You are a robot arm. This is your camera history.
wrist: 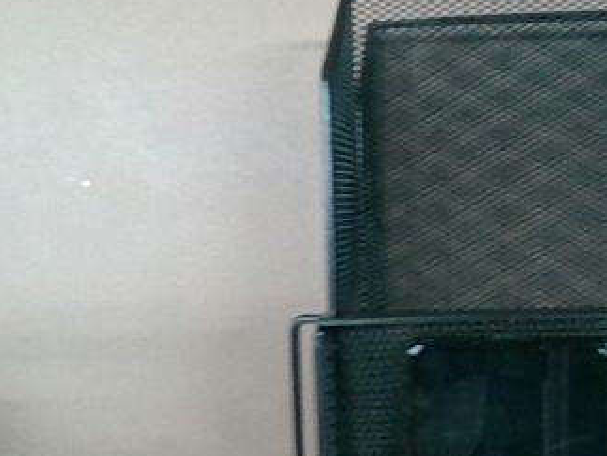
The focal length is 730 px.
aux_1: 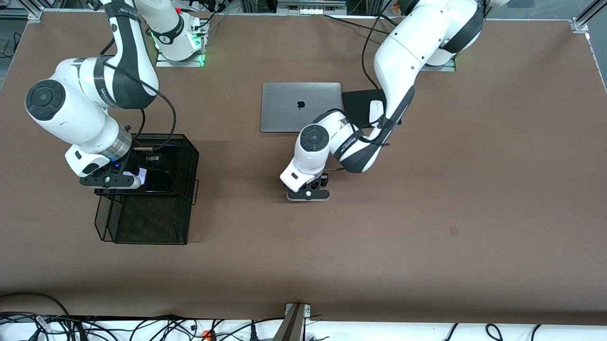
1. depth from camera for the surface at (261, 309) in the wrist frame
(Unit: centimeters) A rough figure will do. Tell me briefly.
Its depth is about 40 centimeters.
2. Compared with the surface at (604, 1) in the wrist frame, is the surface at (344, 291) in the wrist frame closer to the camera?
yes
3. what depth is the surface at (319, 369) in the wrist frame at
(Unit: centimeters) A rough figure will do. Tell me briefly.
Roughly 26 centimeters from the viewpoint.
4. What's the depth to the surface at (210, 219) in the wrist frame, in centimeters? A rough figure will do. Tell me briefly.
About 41 centimeters from the camera.
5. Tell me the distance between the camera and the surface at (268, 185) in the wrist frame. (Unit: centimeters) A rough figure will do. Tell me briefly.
Roughly 40 centimeters from the viewpoint.
